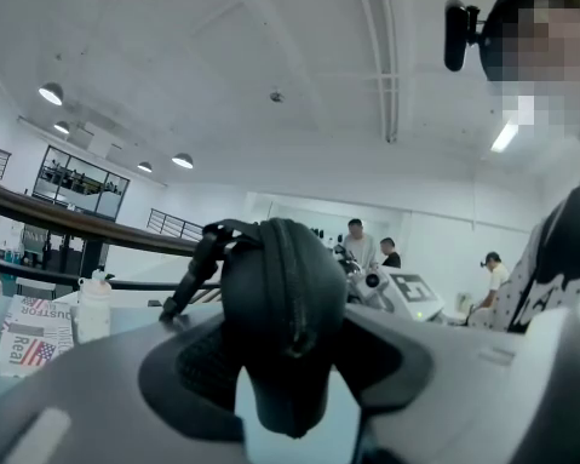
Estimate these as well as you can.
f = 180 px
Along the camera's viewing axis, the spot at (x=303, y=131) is 3650 mm out.
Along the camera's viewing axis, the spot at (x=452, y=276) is 2286 mm out.
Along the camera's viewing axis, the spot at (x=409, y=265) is 2617 mm out.
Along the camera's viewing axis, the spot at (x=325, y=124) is 3159 mm out.
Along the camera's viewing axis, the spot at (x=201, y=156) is 4997 mm out.
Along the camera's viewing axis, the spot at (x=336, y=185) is 3308 mm out.
